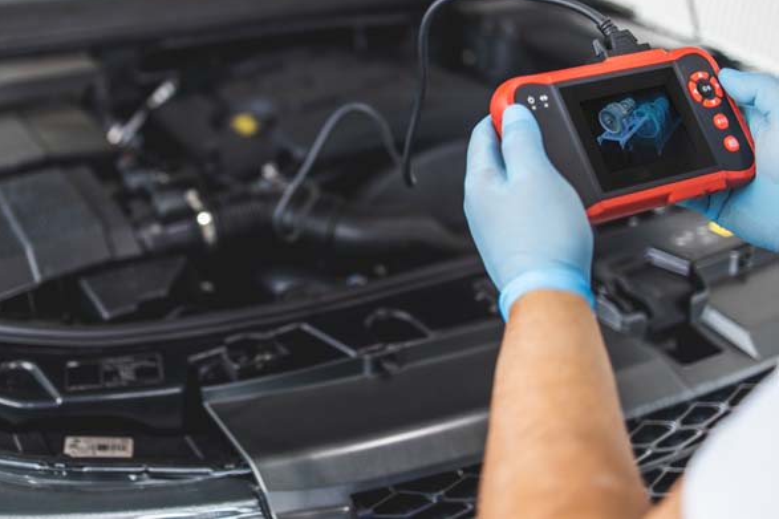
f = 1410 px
Measured across, the blue latex glove at (523, 214) comes to nine centimetres.
From where the picture was taken, the black rubber hose at (312, 228) is about one hundred seventy centimetres away.
In the real scene, the black rubber hose at (312, 228) and the blue latex glove at (523, 214) are separated by fifty-two centimetres, point to point.
